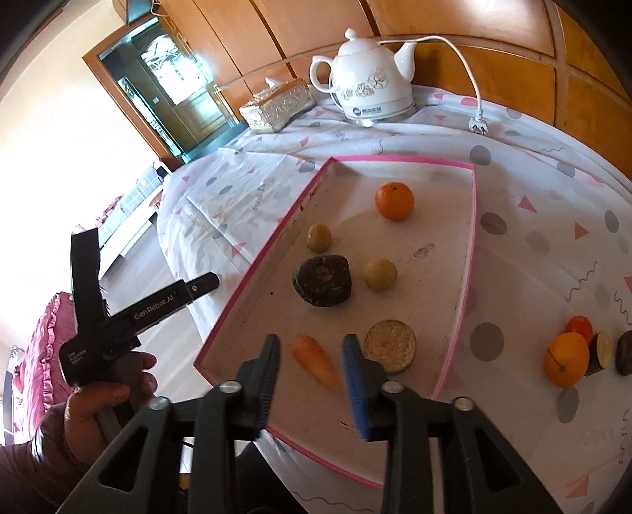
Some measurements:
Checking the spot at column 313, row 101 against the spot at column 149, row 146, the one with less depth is the spot at column 313, row 101.
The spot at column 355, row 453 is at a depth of 13.7 centimetres.
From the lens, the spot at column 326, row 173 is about 29.9 centimetres away.
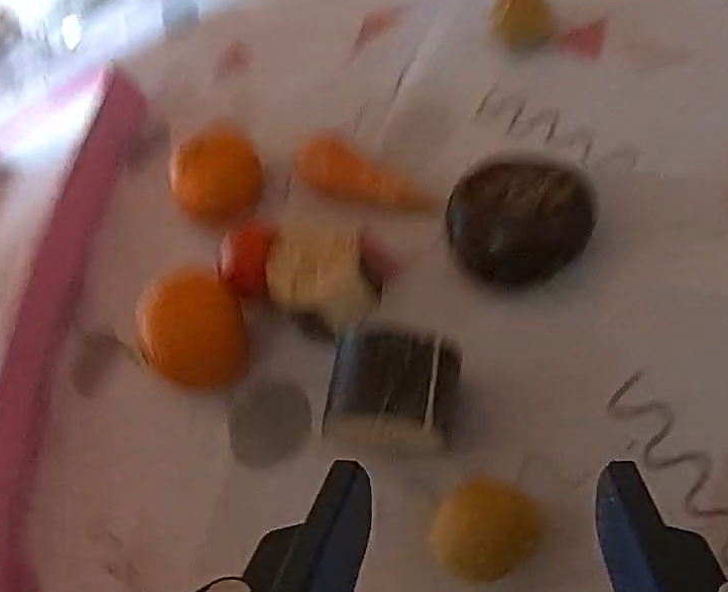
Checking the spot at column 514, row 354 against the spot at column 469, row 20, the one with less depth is the spot at column 514, row 354.
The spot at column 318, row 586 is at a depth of 8.5 centimetres.
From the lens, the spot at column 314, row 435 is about 19.9 centimetres away.
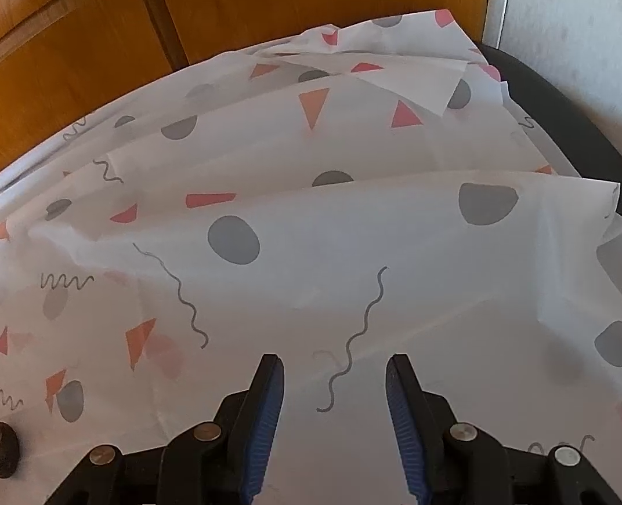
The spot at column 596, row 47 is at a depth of 23.4 centimetres.
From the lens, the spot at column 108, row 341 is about 21.0 centimetres away.
